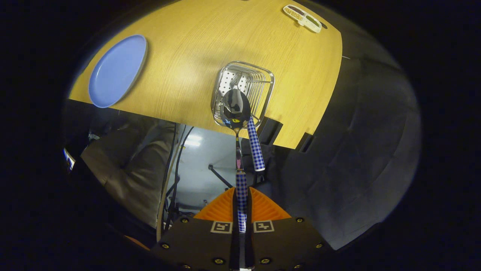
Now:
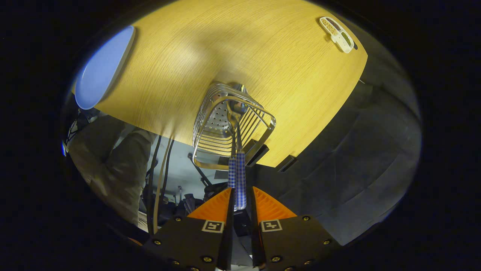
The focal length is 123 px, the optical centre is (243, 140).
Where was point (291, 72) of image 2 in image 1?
[279, 54]
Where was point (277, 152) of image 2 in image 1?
[292, 130]
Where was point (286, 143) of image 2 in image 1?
[298, 119]
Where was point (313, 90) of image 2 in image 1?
[303, 66]
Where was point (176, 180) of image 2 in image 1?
[201, 194]
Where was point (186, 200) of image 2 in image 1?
hidden
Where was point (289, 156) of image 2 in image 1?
[305, 133]
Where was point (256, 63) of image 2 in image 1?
[248, 51]
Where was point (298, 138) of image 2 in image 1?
[308, 114]
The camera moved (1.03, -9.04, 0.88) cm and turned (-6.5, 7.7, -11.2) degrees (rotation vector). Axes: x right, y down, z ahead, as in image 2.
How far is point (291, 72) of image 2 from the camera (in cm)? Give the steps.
In image 1: (279, 54)
Lens distortion: too large to triangulate
Estimated depth ≈ 19.6 cm
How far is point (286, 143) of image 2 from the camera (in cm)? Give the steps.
In image 1: (298, 119)
Lens distortion: too large to triangulate
Estimated depth ≈ 35.0 cm
